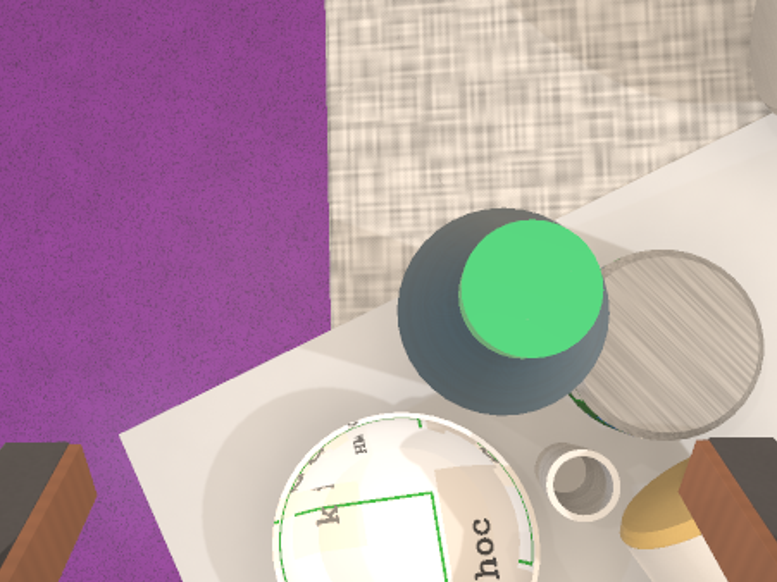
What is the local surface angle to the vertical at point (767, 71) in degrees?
0°.
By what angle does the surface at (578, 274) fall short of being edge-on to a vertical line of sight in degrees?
90°.
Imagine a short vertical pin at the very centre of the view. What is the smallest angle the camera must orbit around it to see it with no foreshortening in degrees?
83°.
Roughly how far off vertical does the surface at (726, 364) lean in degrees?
90°.
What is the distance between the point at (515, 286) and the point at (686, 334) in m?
0.181 m.
